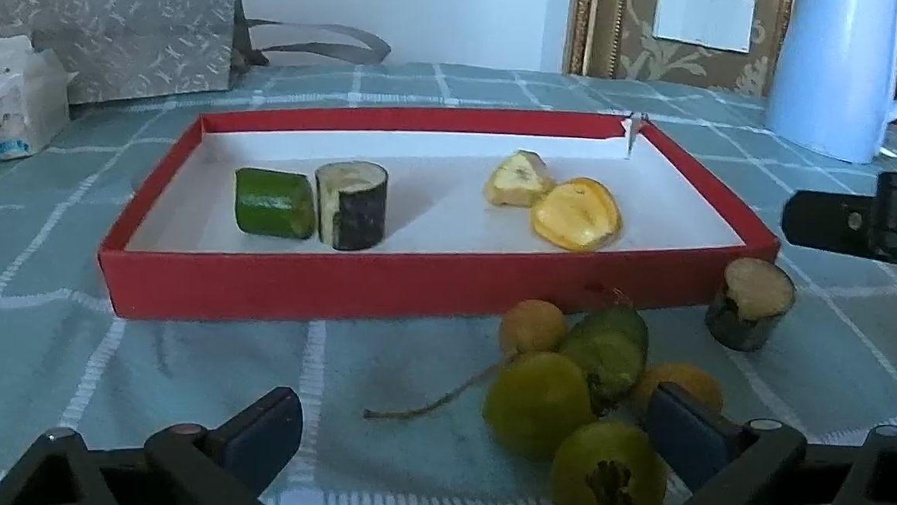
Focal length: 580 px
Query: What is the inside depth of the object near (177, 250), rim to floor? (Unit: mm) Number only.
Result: 31
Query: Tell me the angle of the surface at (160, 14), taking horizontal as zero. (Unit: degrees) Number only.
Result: 88
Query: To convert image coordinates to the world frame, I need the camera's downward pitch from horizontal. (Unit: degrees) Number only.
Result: 30
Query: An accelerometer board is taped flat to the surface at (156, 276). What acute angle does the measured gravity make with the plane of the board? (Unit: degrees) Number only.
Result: 3
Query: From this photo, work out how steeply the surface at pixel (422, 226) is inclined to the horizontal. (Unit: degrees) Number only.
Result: 1
